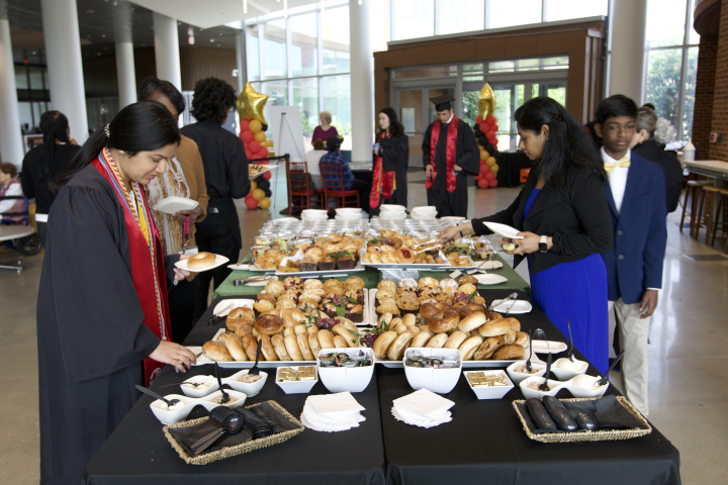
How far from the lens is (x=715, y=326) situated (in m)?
4.13

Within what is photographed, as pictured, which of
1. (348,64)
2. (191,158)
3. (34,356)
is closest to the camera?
(191,158)

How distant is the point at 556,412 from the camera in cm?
128

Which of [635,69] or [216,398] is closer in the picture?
[216,398]

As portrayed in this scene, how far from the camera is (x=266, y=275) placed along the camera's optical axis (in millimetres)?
2748

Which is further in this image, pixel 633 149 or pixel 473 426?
pixel 633 149

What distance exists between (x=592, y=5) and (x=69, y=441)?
45.9 ft

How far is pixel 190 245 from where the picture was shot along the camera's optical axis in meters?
3.13

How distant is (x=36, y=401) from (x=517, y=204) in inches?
110

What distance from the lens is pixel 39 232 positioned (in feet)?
17.1

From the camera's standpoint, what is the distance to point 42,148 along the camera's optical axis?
4.72 m

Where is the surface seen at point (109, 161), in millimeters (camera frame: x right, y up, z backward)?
(-761, 244, -1681)

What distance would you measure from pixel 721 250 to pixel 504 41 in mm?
8147

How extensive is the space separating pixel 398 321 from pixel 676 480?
866 millimetres

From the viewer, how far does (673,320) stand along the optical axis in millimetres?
4270

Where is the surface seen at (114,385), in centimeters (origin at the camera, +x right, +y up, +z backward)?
(-72, -42, -163)

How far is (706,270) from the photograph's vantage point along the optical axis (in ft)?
18.5

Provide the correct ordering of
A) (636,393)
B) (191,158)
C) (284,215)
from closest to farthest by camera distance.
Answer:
1. (636,393)
2. (191,158)
3. (284,215)

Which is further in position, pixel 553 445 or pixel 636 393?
pixel 636 393

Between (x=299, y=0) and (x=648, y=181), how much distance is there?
13.7m

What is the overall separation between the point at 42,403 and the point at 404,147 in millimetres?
5611

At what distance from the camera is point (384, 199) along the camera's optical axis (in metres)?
7.21

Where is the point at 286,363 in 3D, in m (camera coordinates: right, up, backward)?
(-0.22, -0.35, -1.62)
